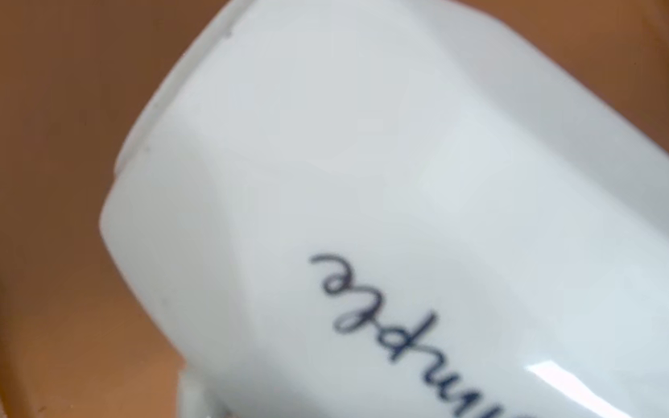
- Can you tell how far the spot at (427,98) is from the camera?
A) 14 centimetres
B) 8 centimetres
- B)
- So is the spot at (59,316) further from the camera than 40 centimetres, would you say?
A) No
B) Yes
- A)
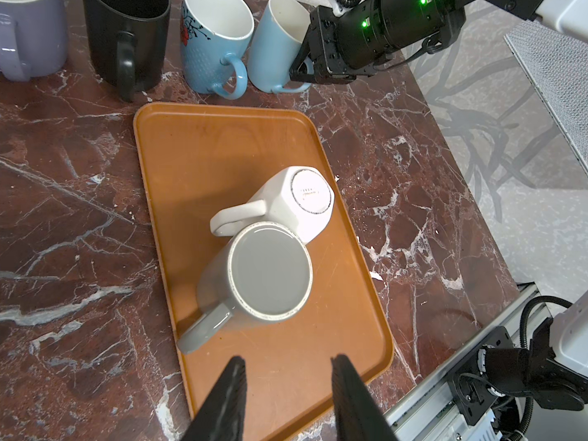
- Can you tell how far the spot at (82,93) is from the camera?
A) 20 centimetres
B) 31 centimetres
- B)
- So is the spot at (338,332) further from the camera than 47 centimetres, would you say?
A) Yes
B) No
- B)
